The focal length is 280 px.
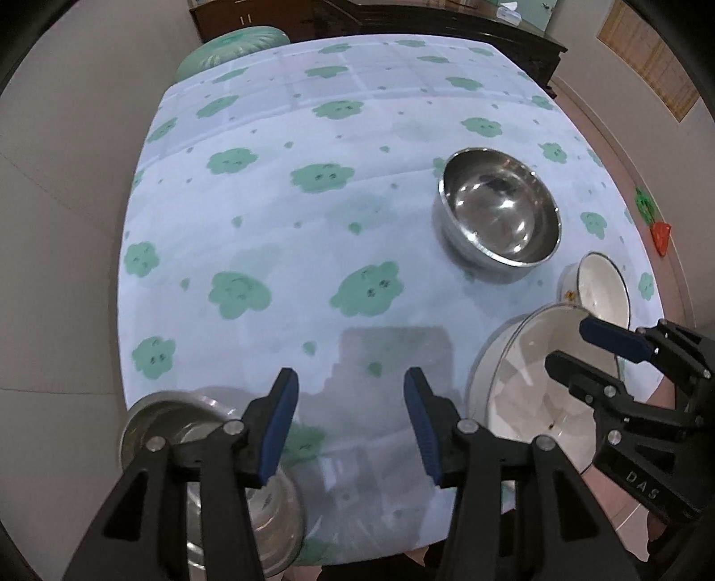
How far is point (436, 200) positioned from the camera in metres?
0.265

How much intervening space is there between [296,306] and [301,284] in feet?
0.069

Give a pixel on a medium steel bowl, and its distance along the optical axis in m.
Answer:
(498, 215), 0.224 m

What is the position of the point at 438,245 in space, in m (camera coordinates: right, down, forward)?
(0.087, -0.059, 0.254)

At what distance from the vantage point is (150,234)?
0.265m

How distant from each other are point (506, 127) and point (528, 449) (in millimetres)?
426

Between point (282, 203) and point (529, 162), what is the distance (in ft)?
1.089

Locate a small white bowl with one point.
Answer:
[603,286]

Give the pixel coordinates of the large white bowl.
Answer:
[523,393]

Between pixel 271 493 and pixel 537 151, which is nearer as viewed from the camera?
pixel 271 493

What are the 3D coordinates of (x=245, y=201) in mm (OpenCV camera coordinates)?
(-114, -113, 268)

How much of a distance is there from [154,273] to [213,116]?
0.856 ft

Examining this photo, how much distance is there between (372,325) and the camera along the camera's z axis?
0.783 ft

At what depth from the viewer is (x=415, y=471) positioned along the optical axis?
20.6 cm

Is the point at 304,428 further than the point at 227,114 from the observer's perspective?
No

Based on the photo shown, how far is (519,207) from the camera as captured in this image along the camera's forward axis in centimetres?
22.0

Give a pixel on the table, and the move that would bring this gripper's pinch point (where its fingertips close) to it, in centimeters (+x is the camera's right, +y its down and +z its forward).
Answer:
[358, 112], offset (1.2, -29.1, 16.7)

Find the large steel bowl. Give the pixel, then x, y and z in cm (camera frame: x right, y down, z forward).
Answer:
[179, 411], at (-14.2, 8.9, 18.4)

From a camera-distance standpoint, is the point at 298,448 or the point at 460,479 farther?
the point at 298,448

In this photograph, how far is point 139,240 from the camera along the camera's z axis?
10.38 inches

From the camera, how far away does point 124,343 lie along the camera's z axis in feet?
0.778

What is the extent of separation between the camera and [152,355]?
0.766 ft
